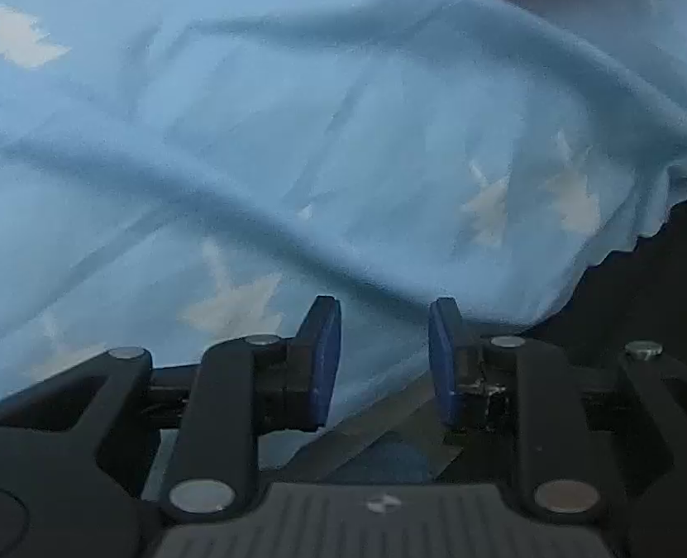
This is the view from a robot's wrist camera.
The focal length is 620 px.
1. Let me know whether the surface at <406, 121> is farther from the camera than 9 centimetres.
Yes.
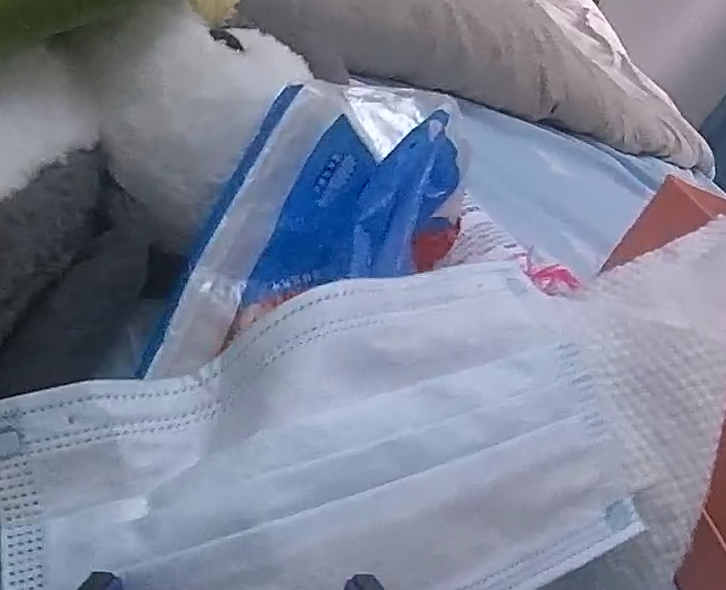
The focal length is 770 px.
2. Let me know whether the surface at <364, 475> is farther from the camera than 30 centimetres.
No.
